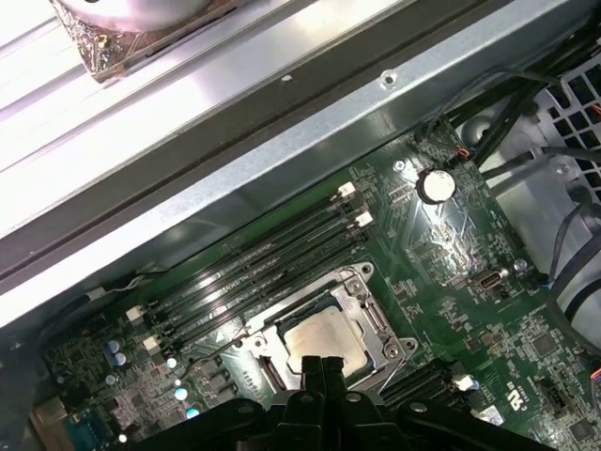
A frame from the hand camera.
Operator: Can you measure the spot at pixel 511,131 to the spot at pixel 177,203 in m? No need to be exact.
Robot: Approximately 0.25 metres.
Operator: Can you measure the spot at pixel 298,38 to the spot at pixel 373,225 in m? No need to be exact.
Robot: Approximately 0.15 metres.
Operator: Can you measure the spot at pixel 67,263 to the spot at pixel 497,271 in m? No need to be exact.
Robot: Approximately 0.22 metres.
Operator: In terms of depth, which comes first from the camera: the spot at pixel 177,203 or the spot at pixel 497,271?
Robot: The spot at pixel 177,203.
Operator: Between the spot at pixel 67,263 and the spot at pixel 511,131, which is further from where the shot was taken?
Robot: The spot at pixel 511,131.
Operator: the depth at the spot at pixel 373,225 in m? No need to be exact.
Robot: Approximately 0.24 metres.
